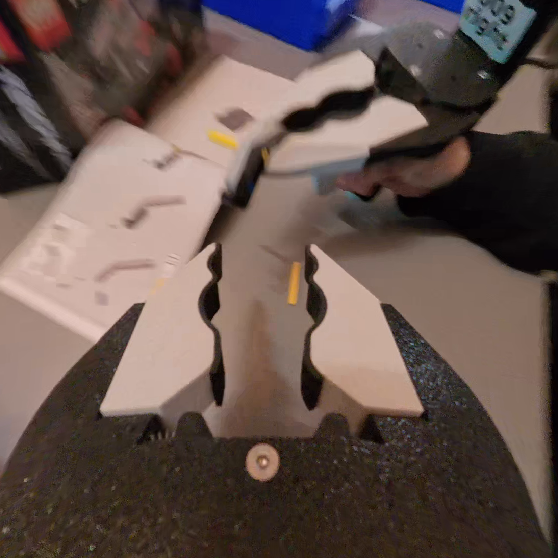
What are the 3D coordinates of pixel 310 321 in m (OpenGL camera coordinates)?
(0.025, -0.034, -0.225)

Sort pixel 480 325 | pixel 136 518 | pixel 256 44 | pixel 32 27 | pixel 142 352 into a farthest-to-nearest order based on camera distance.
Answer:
pixel 256 44, pixel 480 325, pixel 32 27, pixel 142 352, pixel 136 518

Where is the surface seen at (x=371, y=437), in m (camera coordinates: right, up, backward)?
(0.021, -0.036, -0.065)

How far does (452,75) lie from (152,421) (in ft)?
0.737

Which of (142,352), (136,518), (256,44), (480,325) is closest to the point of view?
(136,518)

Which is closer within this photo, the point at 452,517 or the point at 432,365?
the point at 452,517

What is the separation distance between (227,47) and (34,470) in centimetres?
48.2

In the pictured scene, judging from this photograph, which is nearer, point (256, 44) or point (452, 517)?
point (452, 517)

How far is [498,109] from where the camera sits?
391mm

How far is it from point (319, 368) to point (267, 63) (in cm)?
43.4

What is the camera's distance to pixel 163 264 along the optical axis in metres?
0.215

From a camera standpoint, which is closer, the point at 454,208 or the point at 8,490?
the point at 8,490

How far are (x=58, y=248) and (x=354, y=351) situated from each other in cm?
24.9

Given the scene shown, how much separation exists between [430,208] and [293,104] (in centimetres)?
18.6

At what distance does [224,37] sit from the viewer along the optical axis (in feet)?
1.247

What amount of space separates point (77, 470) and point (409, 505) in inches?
2.37

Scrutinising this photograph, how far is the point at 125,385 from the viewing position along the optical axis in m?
0.066

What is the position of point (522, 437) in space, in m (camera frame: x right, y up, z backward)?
(0.175, -0.114, -0.208)

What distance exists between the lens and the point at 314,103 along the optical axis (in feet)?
0.500

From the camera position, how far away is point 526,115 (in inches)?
15.52

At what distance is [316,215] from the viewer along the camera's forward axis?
0.890ft

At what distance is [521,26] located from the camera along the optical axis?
0.147 m

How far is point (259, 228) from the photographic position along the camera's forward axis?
0.839 ft
